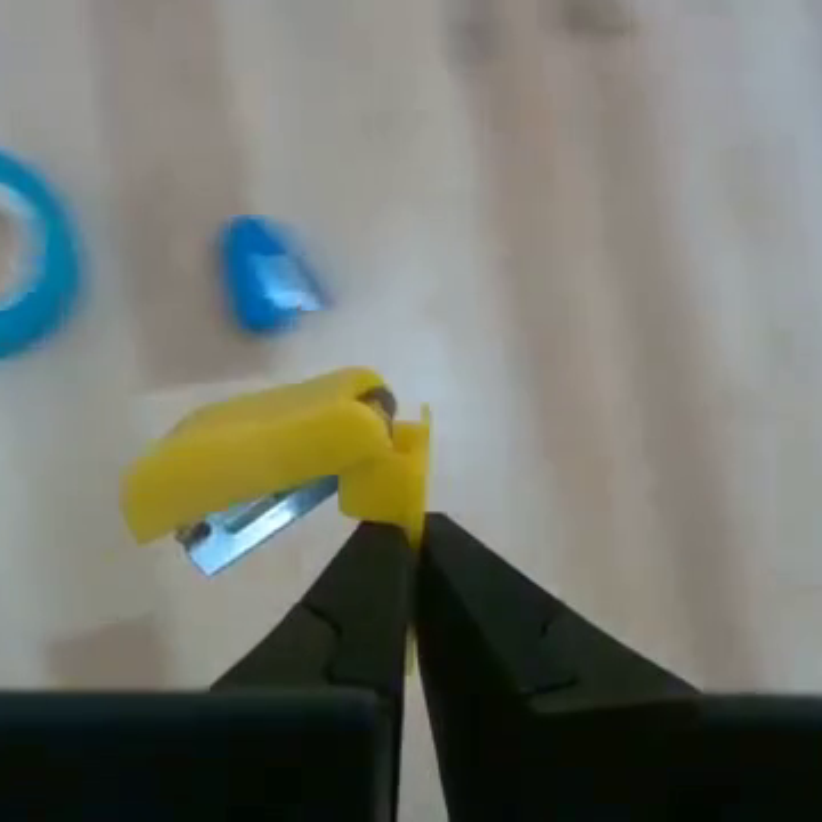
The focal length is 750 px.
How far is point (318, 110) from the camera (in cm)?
26.8
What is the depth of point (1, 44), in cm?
24.7
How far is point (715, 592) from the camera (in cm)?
28.4
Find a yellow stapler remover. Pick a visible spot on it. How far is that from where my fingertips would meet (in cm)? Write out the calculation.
Where the fingertips would meet: pixel (411, 541), depth ≈ 10.9 cm
Yellow stapler remover: pixel (284, 446), depth ≈ 10.0 cm
Forward = object depth - fingertip depth = 10.0 - 10.9 = -0.9 cm
Right of the fingertips ≈ -1.8 cm
Down from the fingertips ≈ -1.4 cm
Total distance = sqrt(forward^2 + right^2 + down^2) = sqrt((-0.9)^2 + (-1.8)^2 + (-1.4)^2) = 2.5 cm
